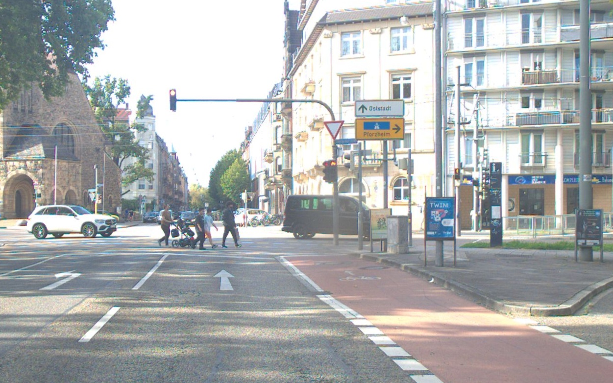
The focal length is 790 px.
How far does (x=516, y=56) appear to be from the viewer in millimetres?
58856

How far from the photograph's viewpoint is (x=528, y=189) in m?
70.8

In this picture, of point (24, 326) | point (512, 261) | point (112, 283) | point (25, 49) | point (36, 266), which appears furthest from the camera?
point (25, 49)

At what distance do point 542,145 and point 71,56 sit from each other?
38.3 m

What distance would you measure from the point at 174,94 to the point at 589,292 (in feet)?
72.4

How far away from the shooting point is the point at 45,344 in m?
8.48

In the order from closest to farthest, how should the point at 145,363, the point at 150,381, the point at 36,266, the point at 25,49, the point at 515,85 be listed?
the point at 150,381 < the point at 145,363 < the point at 36,266 < the point at 25,49 < the point at 515,85

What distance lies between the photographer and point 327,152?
205 ft

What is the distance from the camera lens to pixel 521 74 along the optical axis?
5875cm

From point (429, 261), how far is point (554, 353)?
1029 centimetres

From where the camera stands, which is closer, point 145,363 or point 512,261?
point 145,363

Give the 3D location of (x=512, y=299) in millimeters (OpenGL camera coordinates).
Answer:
(3110, -1550, -12182)

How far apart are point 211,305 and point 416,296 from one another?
377cm

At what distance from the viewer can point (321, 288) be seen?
49.9 feet

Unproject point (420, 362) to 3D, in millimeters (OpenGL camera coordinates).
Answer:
(1109, -1597, -7792)

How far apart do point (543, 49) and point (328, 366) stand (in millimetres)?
54885

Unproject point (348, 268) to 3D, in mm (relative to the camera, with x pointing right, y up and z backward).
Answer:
(991, -1753, -19019)

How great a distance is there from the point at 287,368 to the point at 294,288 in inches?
308

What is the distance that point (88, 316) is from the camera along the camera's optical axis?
34.9ft

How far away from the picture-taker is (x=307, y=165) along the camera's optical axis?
66.4 meters

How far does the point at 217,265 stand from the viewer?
2027 centimetres

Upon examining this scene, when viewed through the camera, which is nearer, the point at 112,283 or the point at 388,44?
the point at 112,283

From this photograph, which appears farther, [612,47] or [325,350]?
[612,47]
